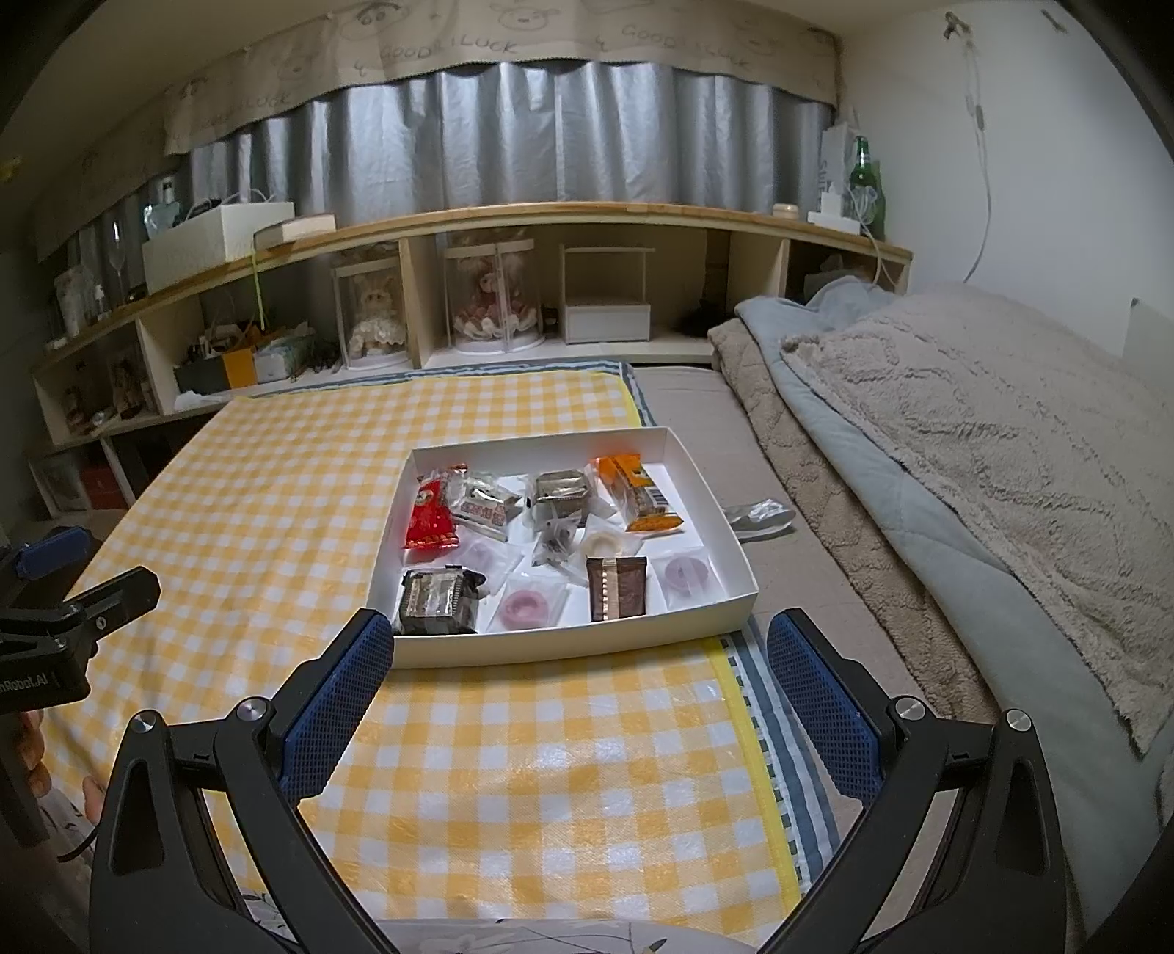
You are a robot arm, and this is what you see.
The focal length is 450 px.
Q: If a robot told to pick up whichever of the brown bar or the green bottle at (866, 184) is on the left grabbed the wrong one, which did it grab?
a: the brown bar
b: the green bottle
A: b
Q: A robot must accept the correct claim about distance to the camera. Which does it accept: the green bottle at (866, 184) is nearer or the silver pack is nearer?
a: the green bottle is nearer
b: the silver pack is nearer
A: b
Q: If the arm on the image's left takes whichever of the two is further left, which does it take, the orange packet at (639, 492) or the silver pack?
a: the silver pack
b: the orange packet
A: a
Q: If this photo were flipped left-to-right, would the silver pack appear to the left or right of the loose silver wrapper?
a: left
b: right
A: b
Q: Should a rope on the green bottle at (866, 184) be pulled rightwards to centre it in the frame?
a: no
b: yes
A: a
